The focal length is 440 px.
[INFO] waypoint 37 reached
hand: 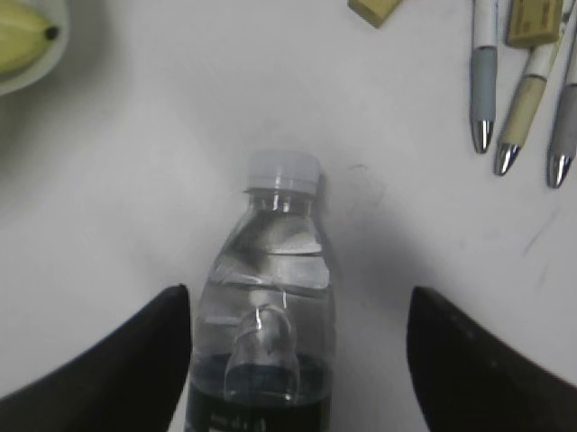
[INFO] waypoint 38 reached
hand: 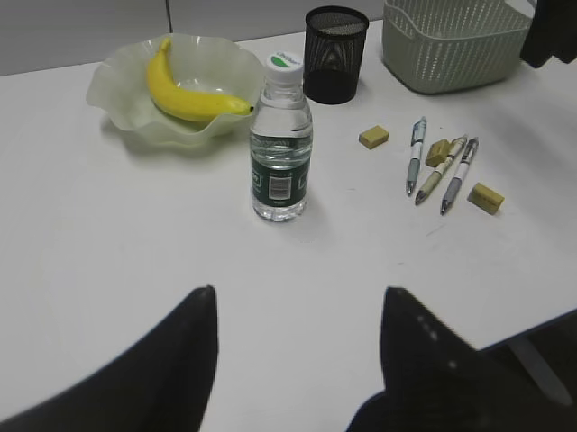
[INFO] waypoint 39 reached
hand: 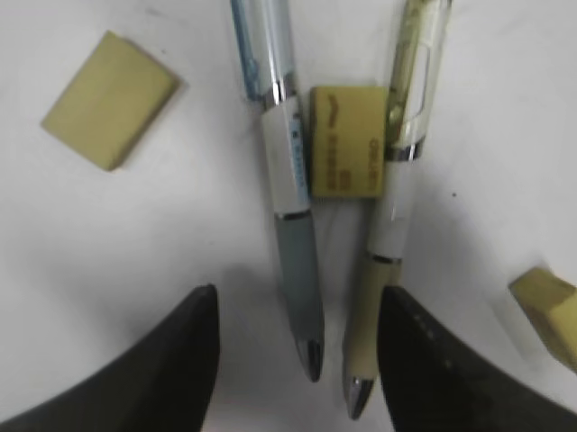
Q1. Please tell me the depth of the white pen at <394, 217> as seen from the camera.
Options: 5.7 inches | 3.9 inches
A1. 5.7 inches

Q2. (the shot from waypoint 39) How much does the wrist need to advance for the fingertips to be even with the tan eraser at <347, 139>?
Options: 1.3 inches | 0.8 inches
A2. 1.3 inches

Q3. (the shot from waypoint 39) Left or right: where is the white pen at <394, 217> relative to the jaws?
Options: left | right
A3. right

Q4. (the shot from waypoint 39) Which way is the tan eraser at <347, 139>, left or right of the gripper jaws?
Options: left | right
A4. right

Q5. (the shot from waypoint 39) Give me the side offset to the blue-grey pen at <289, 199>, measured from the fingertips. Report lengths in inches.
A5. 0.1 inches left

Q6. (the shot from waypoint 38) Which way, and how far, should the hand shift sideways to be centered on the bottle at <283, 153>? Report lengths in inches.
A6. 0.4 inches left

